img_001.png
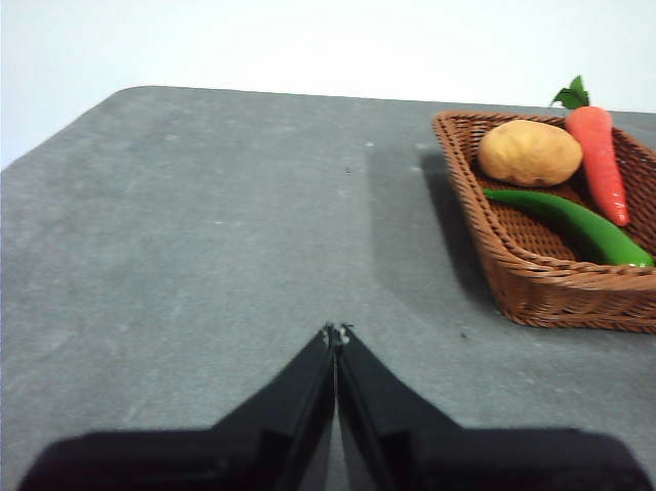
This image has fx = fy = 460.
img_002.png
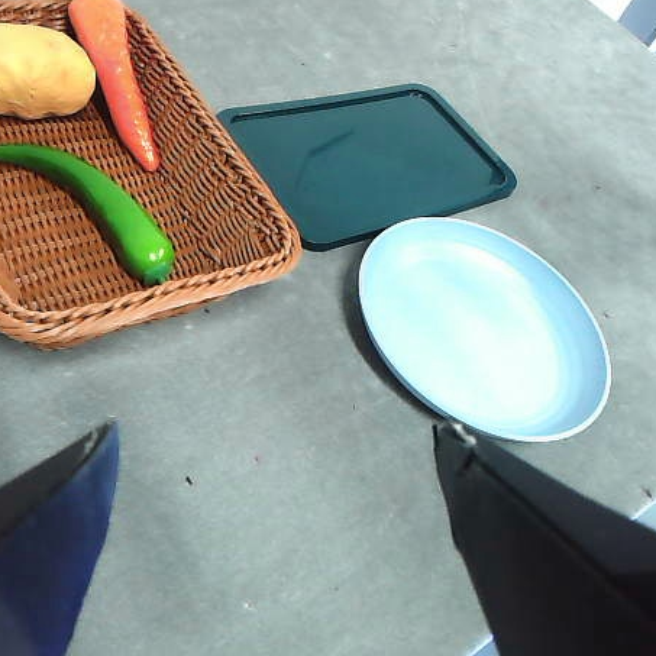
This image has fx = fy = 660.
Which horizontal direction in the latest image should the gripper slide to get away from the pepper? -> Right
